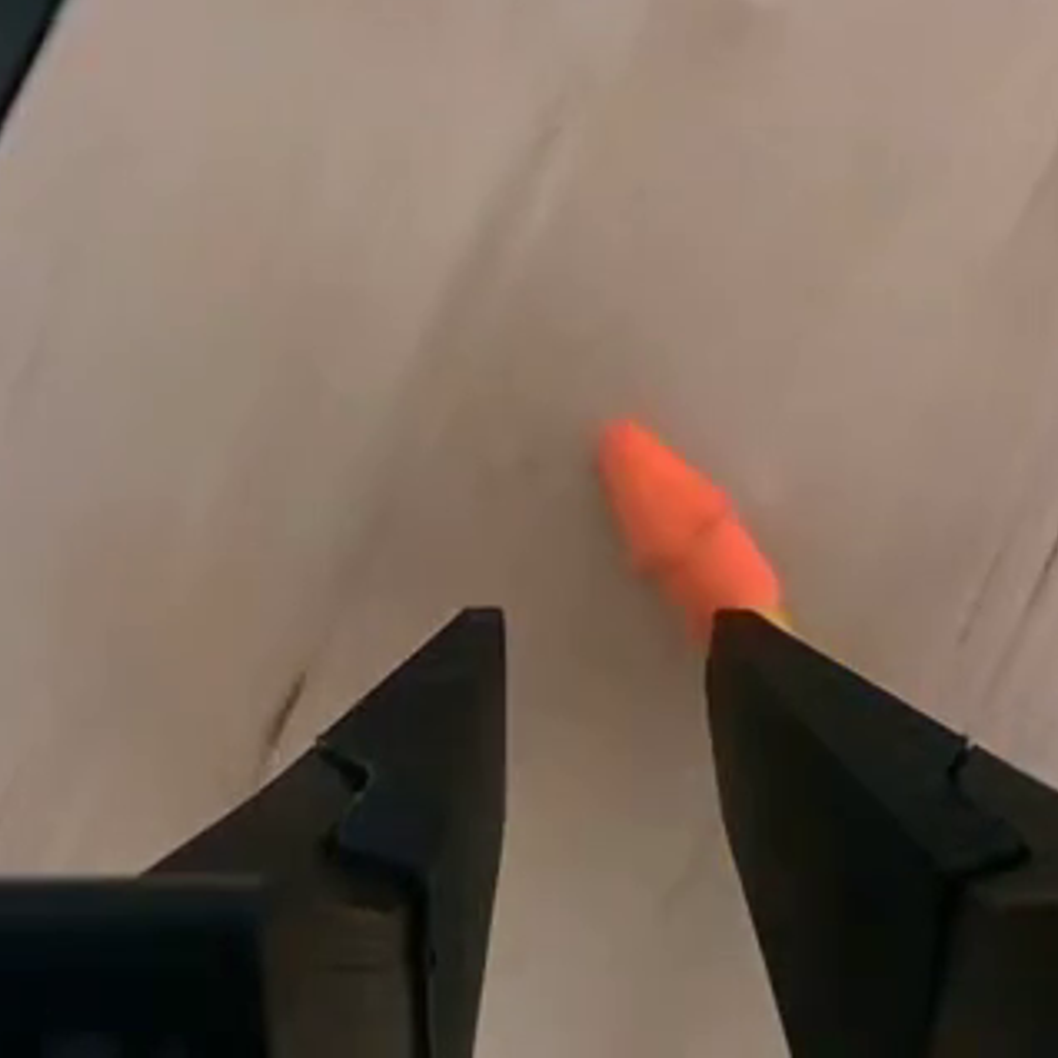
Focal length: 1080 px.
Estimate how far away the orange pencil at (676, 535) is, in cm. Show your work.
Actual size ~ 1.2 cm
Edges: (631, 564), (730, 503)
Apparent size = sqrt((730 - 631)**2 + (564 - 503)**2) = 116 px
Depth = focal length * actual size / apparent size = 1080 * 1.2 / 116 = 11.2 cm
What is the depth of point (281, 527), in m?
0.115
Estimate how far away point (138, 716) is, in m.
0.116
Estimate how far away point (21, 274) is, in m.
0.114
